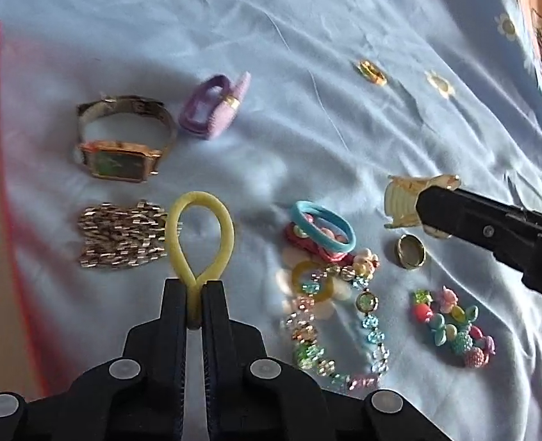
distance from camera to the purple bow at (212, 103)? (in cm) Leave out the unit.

22.6

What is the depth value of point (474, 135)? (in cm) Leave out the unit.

37.8

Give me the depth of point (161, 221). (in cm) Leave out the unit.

19.4

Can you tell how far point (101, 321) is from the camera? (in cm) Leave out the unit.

15.5

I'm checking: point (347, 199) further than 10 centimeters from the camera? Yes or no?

yes

